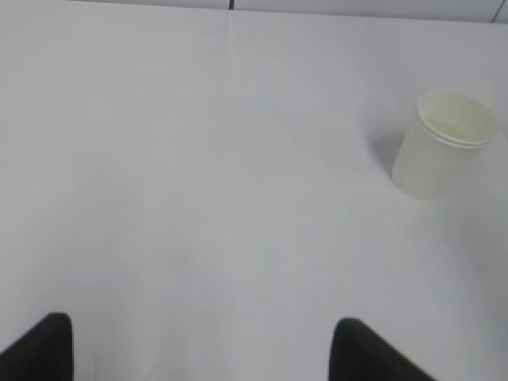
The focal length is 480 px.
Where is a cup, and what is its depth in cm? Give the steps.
Pixel: (454, 125)
Edge pixels: (426, 199), (465, 95)
Size in the image = sqrt((465 - 426)**2 + (199 - 95)**2) = 111 px
Actual size ~ 9.6 cm
Depth = focal length * actual size / size in the image = 480 * 9.6 / 111 = 41.5 cm
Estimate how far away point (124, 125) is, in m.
0.497
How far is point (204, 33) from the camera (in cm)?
61.4
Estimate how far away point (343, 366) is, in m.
0.104
